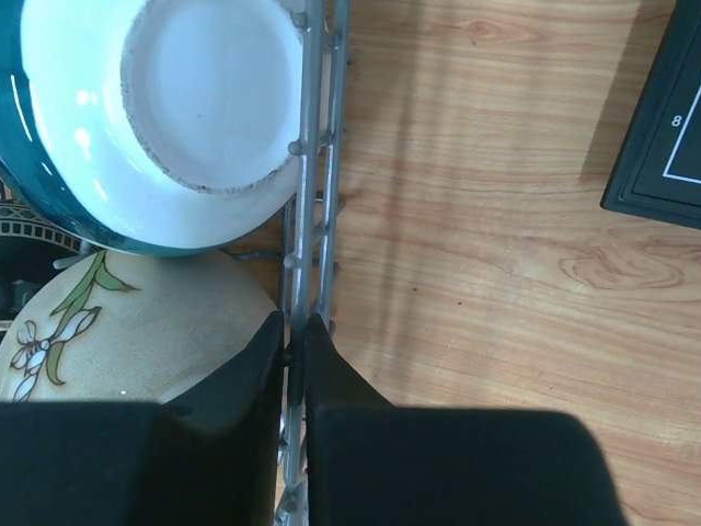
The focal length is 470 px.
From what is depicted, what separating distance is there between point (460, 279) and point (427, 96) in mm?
79

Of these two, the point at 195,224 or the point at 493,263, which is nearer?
the point at 195,224

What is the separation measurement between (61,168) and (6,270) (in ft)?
0.28

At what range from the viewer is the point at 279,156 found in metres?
0.13

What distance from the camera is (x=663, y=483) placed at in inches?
8.87

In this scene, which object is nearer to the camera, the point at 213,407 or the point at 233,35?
the point at 213,407

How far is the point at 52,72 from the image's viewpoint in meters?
0.10

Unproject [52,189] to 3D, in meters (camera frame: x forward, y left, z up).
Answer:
(0.113, 0.075, 0.019)

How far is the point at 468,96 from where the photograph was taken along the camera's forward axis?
191mm

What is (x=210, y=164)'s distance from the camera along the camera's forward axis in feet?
0.40

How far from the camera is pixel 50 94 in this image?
0.330 ft

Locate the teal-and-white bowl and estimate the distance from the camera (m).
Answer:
(129, 119), 0.105 m

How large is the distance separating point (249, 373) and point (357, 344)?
0.14m

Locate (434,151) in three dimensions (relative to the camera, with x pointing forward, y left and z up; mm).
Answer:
(199, -35, 46)

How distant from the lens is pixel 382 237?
213 millimetres

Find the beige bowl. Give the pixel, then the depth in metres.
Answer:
(141, 328), 0.143 metres

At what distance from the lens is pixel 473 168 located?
19.9 cm

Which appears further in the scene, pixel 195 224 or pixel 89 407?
pixel 195 224
